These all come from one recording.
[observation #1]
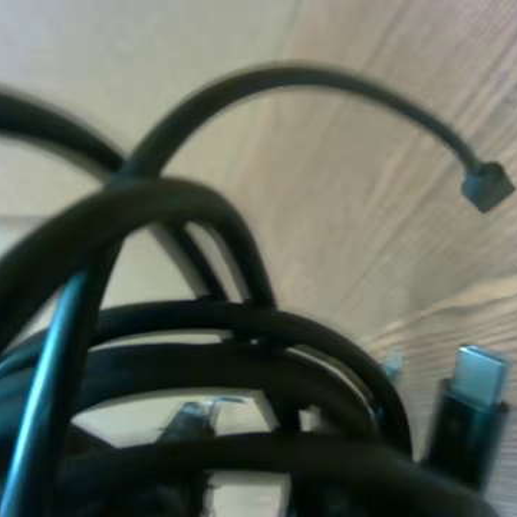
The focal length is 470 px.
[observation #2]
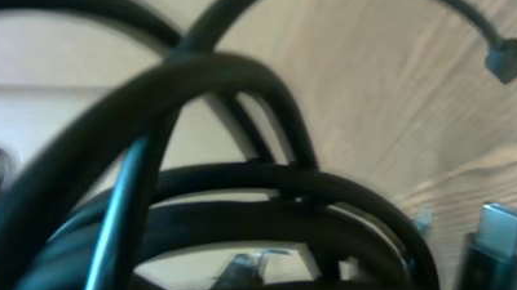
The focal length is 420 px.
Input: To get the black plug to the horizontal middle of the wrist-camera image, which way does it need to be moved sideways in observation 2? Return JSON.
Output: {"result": "left"}
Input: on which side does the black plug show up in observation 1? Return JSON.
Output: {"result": "right"}
